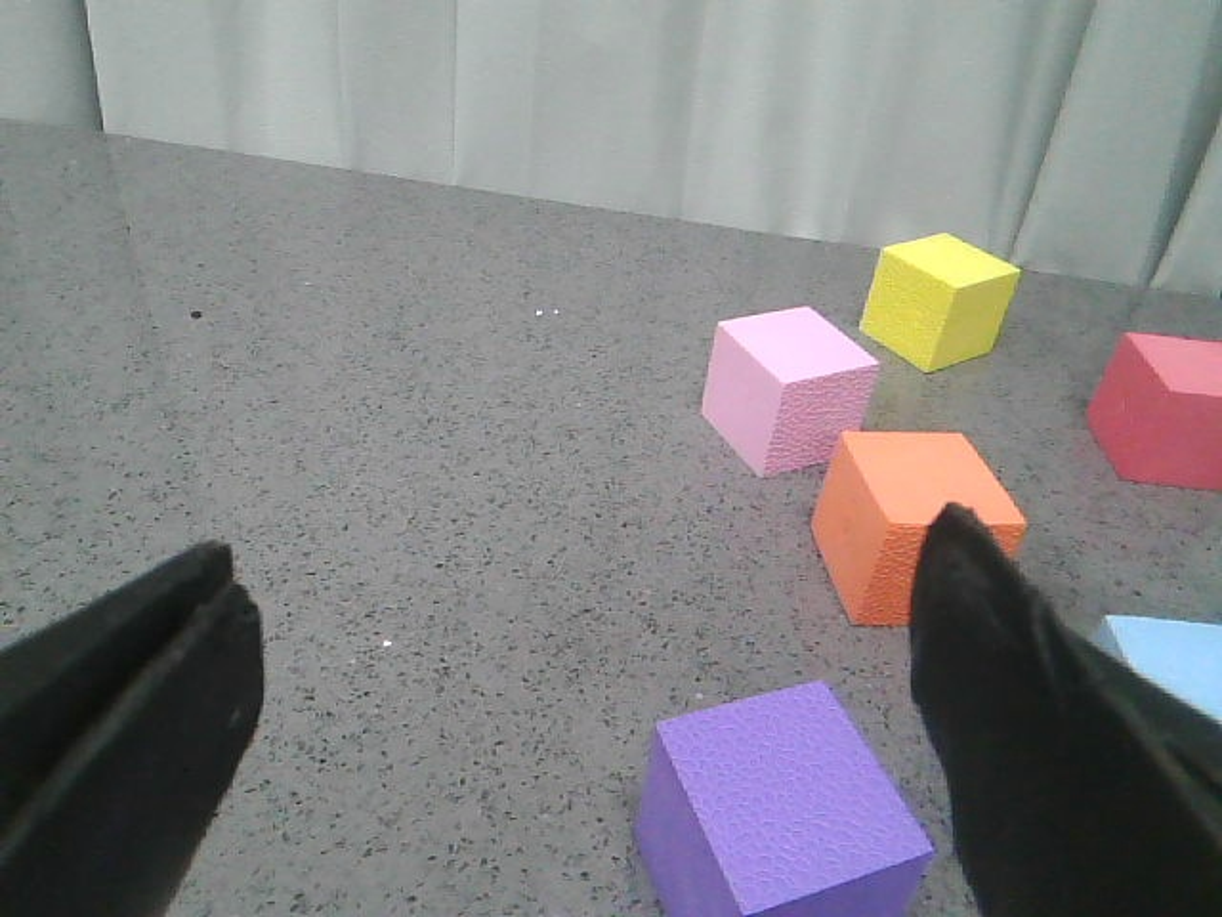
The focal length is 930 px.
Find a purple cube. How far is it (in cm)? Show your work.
Pixel: (774, 805)
Opposite edges: (640, 799), (904, 799)
Apparent span = 904 - 640 = 264 px
Actual span ≈ 8.0 cm
Depth = focal length × actual span / apparent span = 930 × 8.0 / 264 = 28.2 cm
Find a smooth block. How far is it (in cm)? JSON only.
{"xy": [1169, 660], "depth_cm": 32.8}
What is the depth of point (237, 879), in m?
0.29
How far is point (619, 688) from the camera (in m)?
0.37
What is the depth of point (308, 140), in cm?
75.3
